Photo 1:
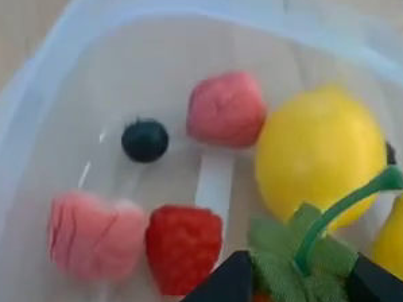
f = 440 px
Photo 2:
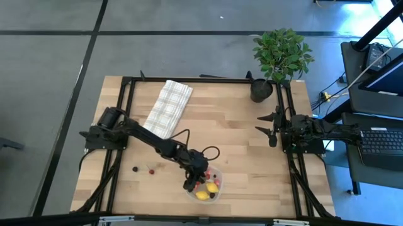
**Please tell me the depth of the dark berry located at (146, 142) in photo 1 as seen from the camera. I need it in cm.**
About 14.6 centimetres

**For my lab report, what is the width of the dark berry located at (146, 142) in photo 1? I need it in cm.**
About 1.5 centimetres

